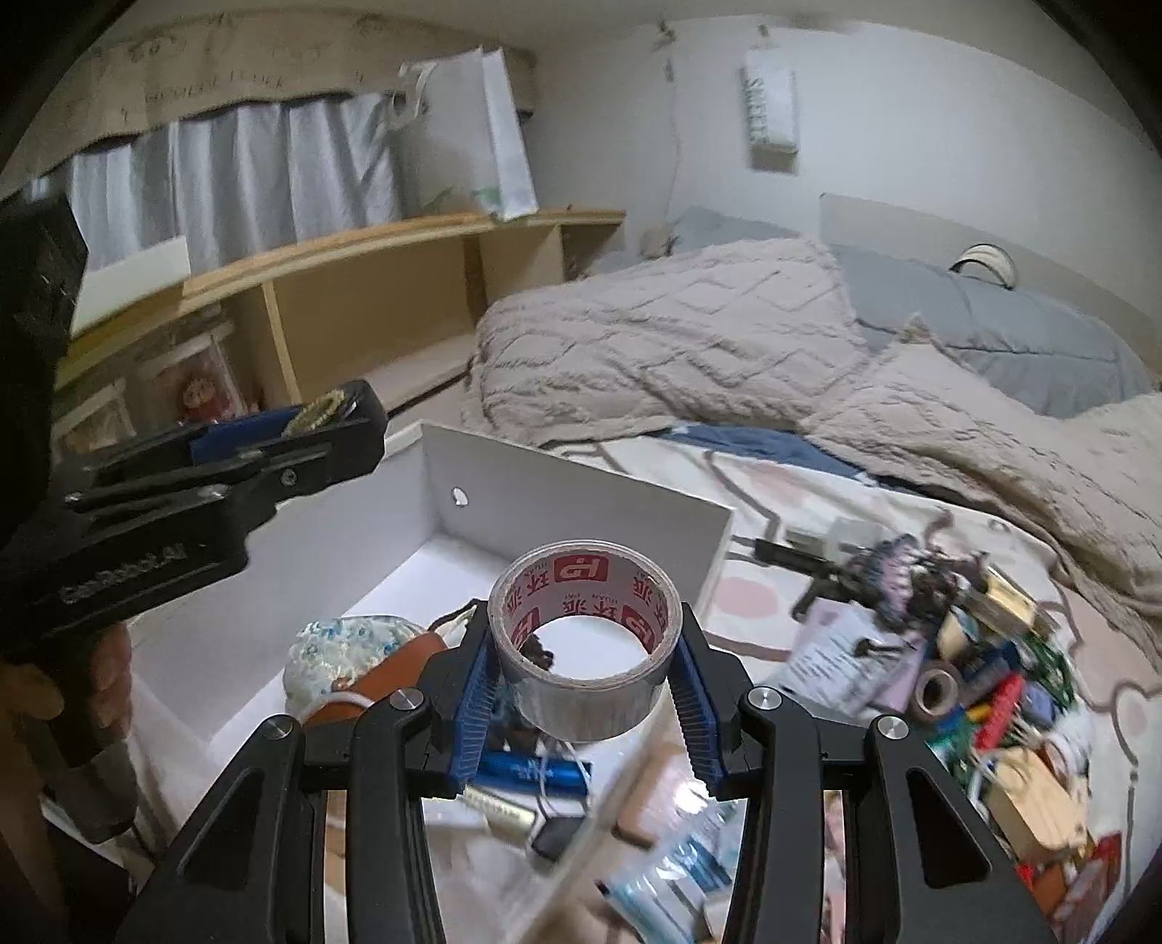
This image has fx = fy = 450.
Suppose two grippers wait at opposite side edges of the image. Which one, left or right, has the longer reach to the white box at pixel x=381, y=542? Return JSON.

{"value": "right"}

If this photo were mirrored side-to-side, on which side of centre would the white box at pixel x=381, y=542 be: right or left? Return JSON.

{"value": "right"}

